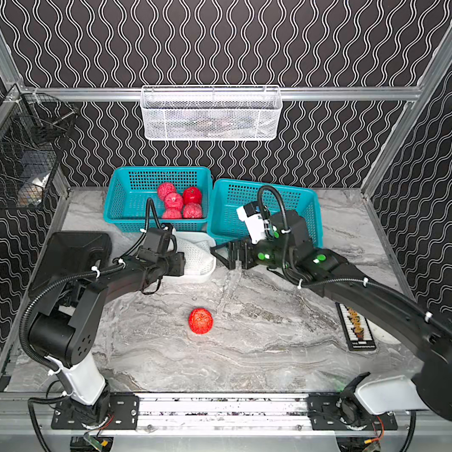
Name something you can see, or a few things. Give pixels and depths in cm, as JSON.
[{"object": "netted apple", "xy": [164, 189], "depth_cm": 113.7}]
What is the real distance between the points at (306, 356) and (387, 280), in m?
0.374
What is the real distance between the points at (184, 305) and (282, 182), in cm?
63.3
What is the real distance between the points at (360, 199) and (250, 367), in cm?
76.6
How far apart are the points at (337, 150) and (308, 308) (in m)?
0.579
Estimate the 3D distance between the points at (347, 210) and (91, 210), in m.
0.941
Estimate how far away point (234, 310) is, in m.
0.926
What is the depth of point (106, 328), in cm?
89.4
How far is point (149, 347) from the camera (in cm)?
85.9
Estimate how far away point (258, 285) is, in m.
0.975
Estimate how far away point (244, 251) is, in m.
0.688
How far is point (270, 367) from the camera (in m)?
0.833
